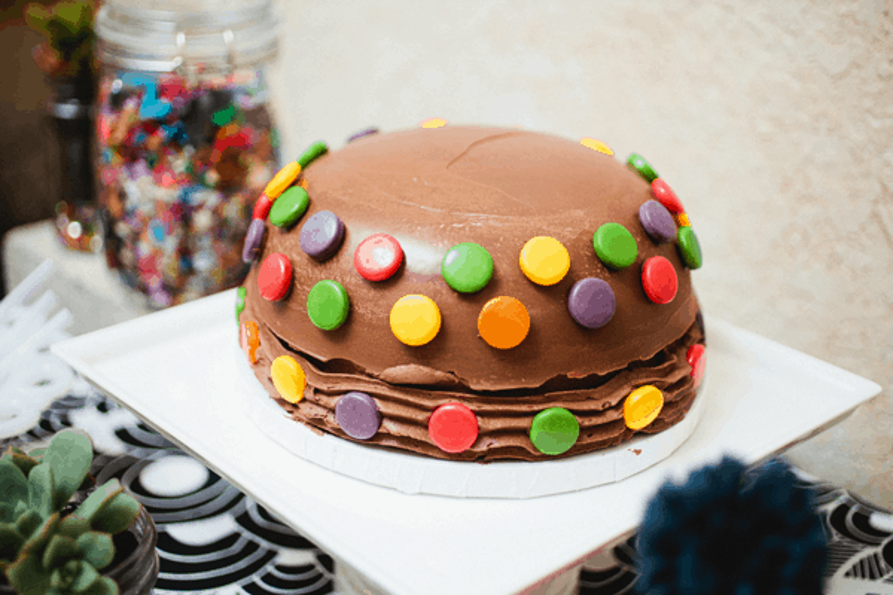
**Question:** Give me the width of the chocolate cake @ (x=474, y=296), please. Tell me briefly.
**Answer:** Around 0.204 m, I'd say.

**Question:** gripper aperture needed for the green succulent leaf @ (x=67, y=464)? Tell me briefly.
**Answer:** Approximately 0.019 m.

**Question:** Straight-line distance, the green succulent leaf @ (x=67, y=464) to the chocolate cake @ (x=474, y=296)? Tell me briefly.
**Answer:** Around 0.188 m.

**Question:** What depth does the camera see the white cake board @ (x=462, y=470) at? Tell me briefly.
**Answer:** Roughly 0.558 m from the viewpoint.

